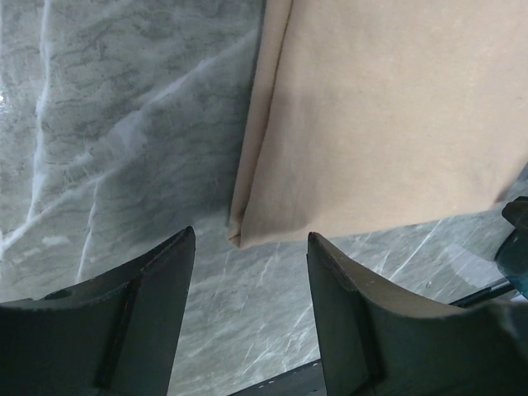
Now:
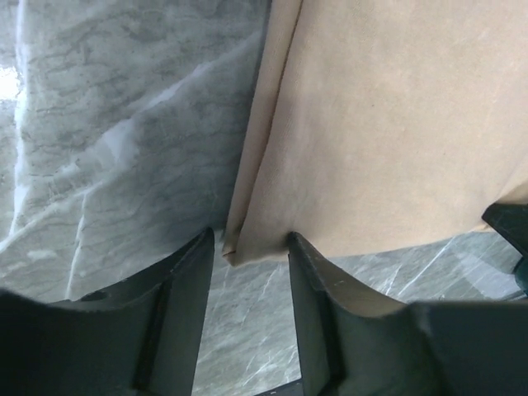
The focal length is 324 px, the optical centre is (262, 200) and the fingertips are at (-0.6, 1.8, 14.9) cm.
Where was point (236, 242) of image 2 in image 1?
[240, 226]
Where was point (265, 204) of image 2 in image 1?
[266, 187]
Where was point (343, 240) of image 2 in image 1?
[340, 221]
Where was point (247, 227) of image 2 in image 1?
[250, 211]
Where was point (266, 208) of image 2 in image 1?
[267, 191]
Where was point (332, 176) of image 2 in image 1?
[327, 160]
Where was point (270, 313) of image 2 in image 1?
[267, 300]
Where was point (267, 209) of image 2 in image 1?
[268, 191]
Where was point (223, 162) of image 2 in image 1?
[224, 151]
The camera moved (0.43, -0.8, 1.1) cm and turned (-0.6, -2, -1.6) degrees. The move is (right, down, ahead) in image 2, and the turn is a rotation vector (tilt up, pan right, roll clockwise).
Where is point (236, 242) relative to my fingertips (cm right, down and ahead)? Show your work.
In image 1: (240, 226)
Lens distortion: small
Corrected for the turn = (240, 226) rotated by (0.6, 2, 1.6) degrees = (251, 222)
Shift in y = 222 - 242 = -20 px
Pixels from centre = 222 - 200 = 22 px
Depth = (focal length * move down - pixels from centre * move ahead) / shift = (324 * (-0.8) - 22 * 1.1) / (-20) = (-259.2 - 24.2) / (-20) = -283.4 / (-20) = 14.2 cm
Right of the camera = (x - centre x) * depth / focal length = (236 - 262) * 14.2 / 324 = -1.1 cm
Down from the camera = (y - centre y) * depth / focal length = (242 - 200) * 14.2 / 324 = 1.8 cm
From the fingertips = (right, down, depth) - fingertips = (-1.1, 1.8, 14.2) - (-0.6, 1.8, 14.9) = (-0.5, 0.0, -0.7) cm
Is that point where the fingertips would close? yes
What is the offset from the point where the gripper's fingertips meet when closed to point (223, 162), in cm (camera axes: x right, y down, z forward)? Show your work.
In image 1: (224, 151)
Lens distortion: small
Corrected for the turn = (224, 151) rotated by (0.6, 2, 1.6) degrees = (237, 147)
Shift in y = 147 - 162 = -15 px
Pixels from centre = 147 - 200 = -53 px
Depth = (focal length * move down - pixels from centre * move ahead) / shift = (324 * (-0.8) - (-53) * 1.1) / (-15) = (-259.2 - (-58.3)) / (-15) = -200.9 / (-15) = 13.4 cm
Right of the camera = (x - centre x) * depth / focal length = (223 - 262) * 13.4 / 324 = -1.6 cm
Down from the camera = (y - centre y) * depth / focal length = (162 - 200) * 13.4 / 324 = -1.6 cm
From the fingertips = (right, down, depth) - fingertips = (-1.6, -1.6, 13.4) - (-0.6, 1.8, 14.9) = (-1.0, -3.4, -1.5) cm
Is that point where the fingertips would close? no
